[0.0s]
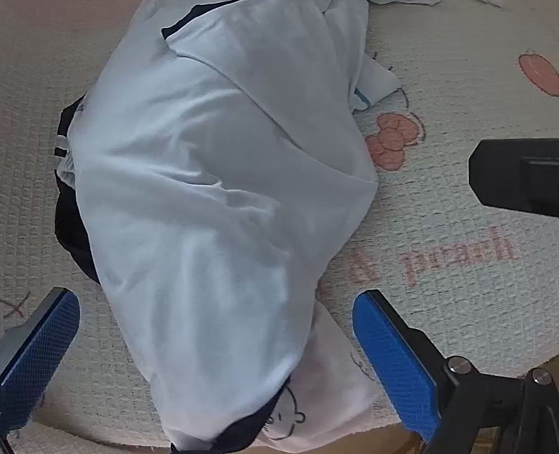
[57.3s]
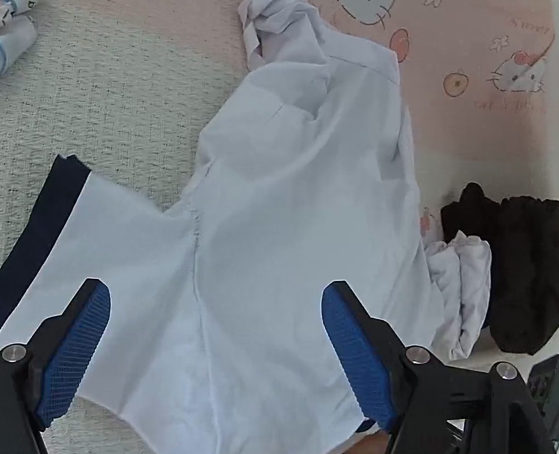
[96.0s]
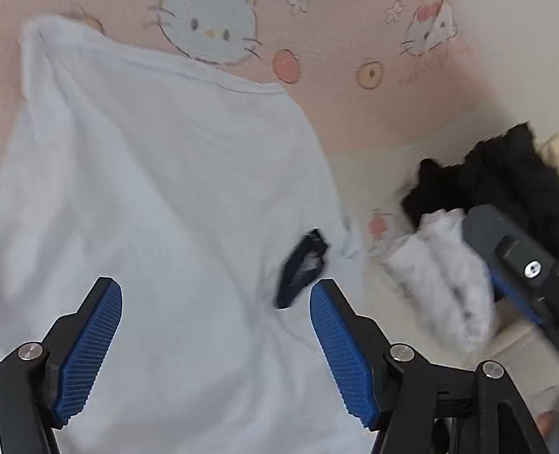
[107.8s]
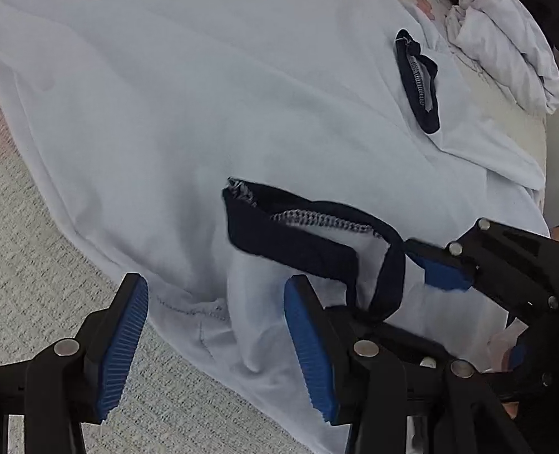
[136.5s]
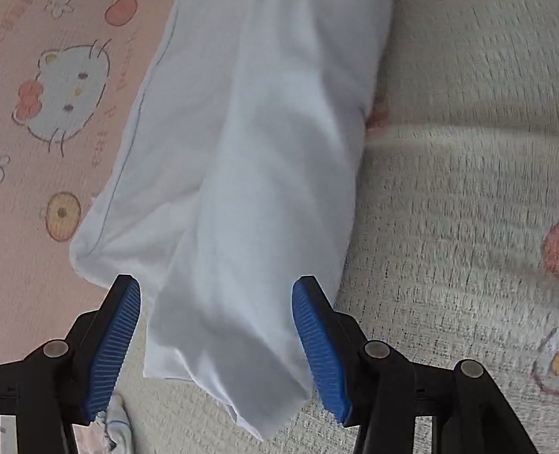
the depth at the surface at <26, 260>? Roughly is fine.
423 millimeters
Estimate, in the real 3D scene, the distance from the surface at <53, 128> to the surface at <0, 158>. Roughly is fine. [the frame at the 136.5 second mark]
104 millimeters
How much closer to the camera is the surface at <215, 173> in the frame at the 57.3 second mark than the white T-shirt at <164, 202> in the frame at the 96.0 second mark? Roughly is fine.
92 millimeters
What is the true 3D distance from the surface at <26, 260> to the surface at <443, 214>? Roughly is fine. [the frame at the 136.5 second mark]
540 millimeters
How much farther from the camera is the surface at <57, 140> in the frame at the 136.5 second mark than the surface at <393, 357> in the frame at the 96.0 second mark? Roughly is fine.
352 millimeters
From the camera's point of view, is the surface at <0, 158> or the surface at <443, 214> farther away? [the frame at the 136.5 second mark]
the surface at <0, 158>
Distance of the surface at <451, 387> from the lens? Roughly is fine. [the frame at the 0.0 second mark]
72 millimeters
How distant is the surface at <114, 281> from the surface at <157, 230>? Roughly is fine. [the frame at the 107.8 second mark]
32 millimeters
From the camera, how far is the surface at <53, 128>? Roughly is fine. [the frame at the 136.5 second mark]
428 millimeters
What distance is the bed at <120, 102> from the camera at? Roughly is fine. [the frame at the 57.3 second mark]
178 millimeters
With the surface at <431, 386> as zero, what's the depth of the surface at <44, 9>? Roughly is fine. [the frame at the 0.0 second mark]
159 millimeters
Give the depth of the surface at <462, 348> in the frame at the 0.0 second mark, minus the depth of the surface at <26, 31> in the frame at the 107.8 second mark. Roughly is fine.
69 millimeters
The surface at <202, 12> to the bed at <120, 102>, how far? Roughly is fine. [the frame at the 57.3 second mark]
121 millimeters
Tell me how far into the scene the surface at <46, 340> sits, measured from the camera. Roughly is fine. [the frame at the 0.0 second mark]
80 millimeters
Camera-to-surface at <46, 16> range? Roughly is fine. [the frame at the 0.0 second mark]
234 millimeters
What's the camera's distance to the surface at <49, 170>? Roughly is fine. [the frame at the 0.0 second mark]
217 millimeters
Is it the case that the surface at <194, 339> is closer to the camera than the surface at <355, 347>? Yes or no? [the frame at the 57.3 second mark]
no
